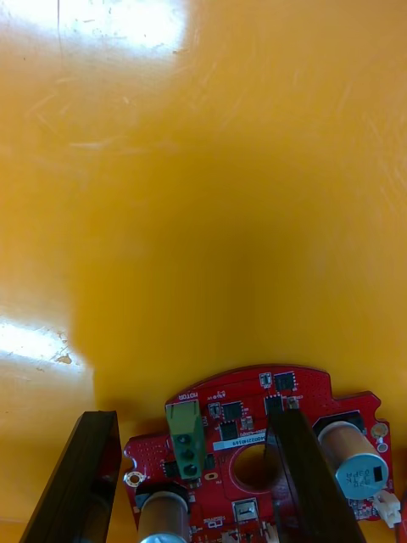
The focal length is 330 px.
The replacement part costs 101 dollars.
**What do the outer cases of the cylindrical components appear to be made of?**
They appear to be made of silvery metal, probably aluminium.

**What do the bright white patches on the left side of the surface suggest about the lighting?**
Light glaring off a shiny surface

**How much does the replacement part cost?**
The replacement part costs 101 dollars.

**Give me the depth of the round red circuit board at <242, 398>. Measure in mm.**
107 millimeters.

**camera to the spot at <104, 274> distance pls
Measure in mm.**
93 millimeters.

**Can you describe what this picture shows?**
A red circuit board with cylindrical capacitors and a green terminal block lies on a glossy, scratched orange-yellow surface, with two dark gripper fingers reaching over it.

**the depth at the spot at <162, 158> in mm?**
83 millimeters.

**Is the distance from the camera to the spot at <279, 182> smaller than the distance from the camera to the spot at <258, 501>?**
Yes.

